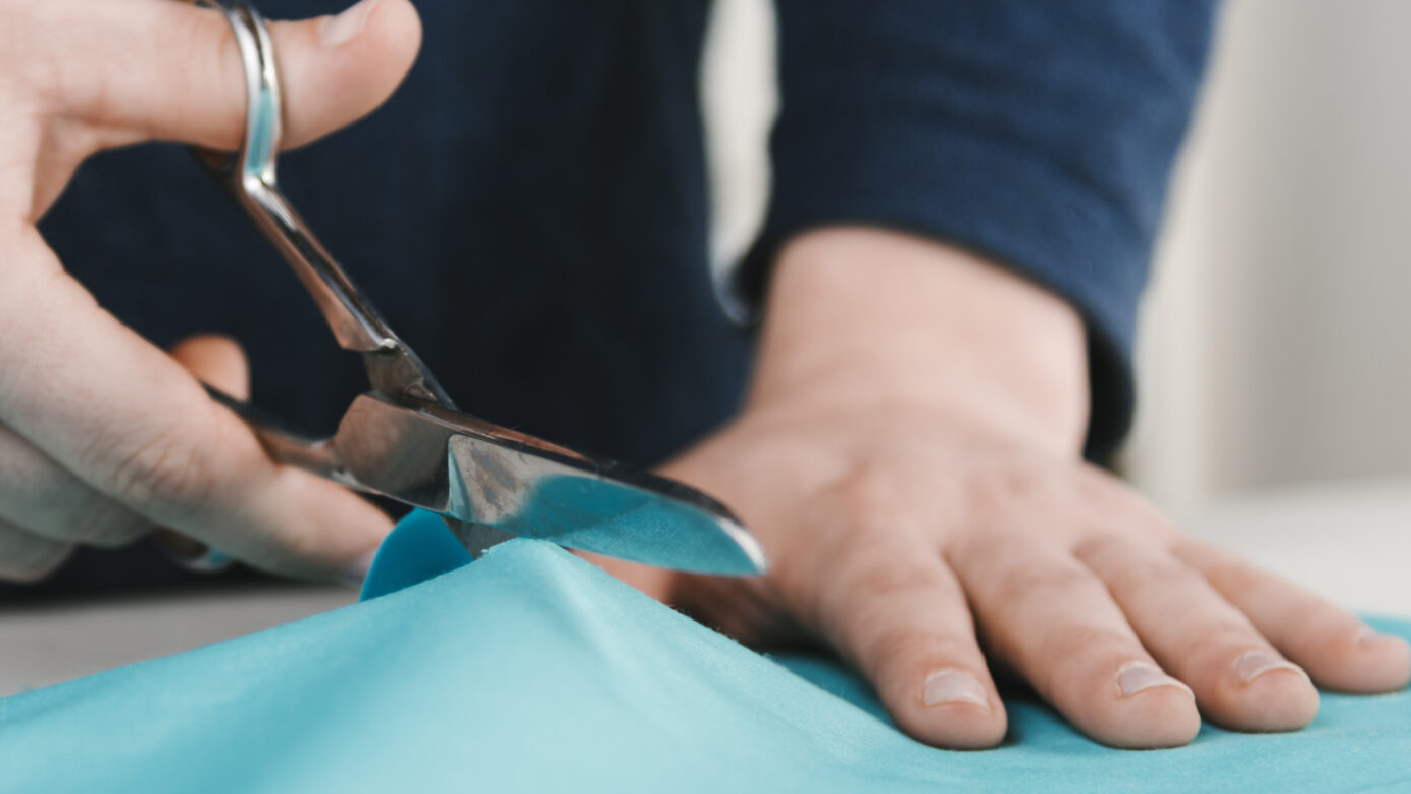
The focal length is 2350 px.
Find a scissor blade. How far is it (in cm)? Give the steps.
Position in the image: (541, 487)
Edges: (342, 430), (760, 555)
Apparent span = √((760 - 342)² + (555 - 430)²) = 436 px
Actual span ≈ 7.6 cm
Depth = focal length × actual span / apparent span = 2350 × 7.6 / 436 = 41.0 cm
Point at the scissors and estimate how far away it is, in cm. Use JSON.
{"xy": [420, 409], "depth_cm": 43.2}
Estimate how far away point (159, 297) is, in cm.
62.8
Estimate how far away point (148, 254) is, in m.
0.622
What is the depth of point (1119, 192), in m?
0.620
